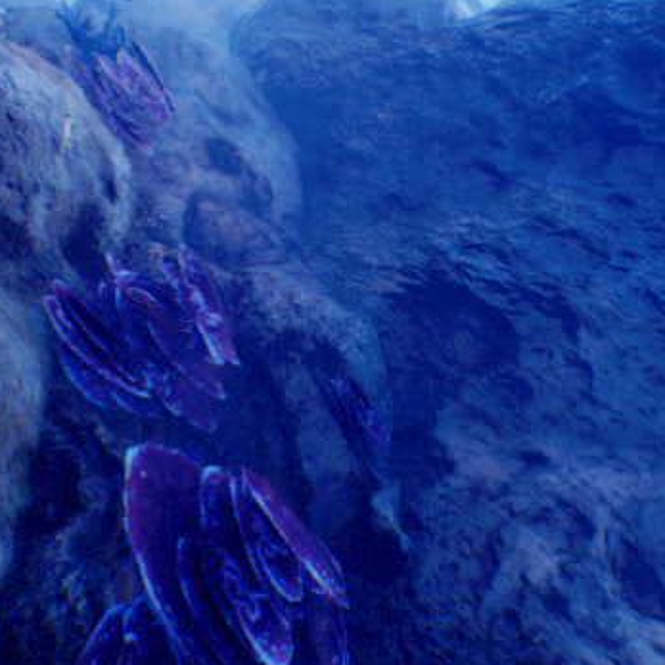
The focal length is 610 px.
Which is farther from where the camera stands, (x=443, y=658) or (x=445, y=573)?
(x=445, y=573)

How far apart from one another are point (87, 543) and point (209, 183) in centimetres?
424

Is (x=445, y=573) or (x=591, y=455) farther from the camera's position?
(x=591, y=455)

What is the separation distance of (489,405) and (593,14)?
15.2 feet

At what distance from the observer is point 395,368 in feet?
19.7

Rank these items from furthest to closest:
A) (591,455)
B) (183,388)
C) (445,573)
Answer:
(183,388) → (591,455) → (445,573)

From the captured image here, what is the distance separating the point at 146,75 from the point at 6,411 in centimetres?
422

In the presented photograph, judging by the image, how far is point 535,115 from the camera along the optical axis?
680cm

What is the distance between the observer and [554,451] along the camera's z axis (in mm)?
5106

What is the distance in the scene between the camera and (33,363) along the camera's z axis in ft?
12.1

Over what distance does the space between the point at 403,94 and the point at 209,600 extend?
20.5 ft

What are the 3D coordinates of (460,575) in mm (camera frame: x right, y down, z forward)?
(913, 1665, 4372)

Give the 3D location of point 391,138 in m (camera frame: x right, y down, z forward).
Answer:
(0.77, -2.46, 7.50)

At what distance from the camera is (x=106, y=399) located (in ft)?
14.9

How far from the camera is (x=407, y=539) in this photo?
15.3 ft

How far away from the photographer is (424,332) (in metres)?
6.04

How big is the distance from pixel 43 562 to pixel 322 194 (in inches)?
214

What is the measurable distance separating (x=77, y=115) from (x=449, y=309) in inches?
140

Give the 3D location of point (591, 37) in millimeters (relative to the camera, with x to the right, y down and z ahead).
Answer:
(2971, -3388, 6467)

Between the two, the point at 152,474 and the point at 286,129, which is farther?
the point at 286,129

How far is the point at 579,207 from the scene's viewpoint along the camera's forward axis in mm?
6147

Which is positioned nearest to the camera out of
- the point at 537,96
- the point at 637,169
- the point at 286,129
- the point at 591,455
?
the point at 591,455

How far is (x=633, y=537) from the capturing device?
472 centimetres
